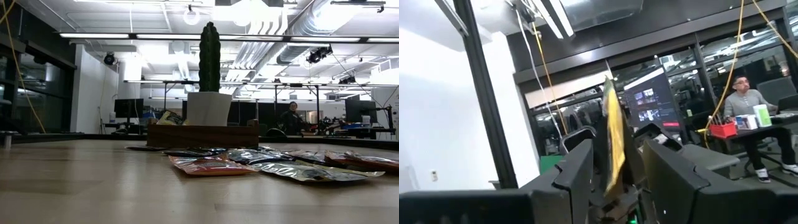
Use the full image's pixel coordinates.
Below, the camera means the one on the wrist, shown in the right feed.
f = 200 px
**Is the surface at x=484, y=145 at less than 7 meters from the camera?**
yes

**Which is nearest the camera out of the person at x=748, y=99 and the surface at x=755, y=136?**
the surface at x=755, y=136

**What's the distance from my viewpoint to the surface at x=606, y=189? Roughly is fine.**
0.2 meters

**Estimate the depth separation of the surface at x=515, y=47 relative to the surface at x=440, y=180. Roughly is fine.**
1.5 meters

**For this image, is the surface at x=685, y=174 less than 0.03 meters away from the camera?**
no

